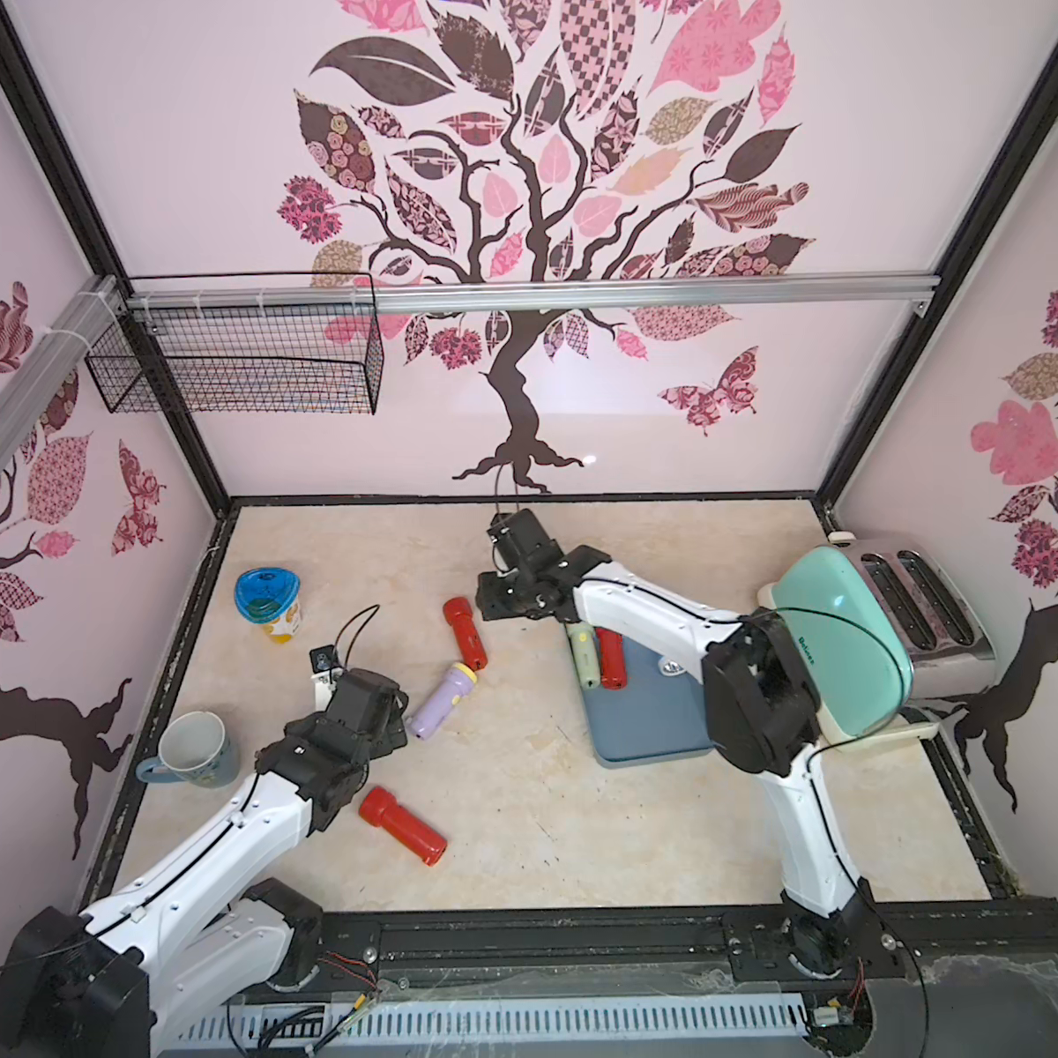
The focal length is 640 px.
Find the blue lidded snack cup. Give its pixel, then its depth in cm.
(266, 596), 96.1 cm
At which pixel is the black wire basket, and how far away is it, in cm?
(145, 361), 97.6 cm
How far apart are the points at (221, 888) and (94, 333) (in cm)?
72.6
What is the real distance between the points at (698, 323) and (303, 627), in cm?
80.5
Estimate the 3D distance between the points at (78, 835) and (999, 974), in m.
1.149
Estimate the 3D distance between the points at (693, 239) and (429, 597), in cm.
67.9
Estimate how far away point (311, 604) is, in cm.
108.4
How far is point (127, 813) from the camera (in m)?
0.911
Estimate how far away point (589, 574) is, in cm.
70.5
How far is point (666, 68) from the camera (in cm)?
75.3
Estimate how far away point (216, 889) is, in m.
0.484
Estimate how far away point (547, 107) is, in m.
0.783
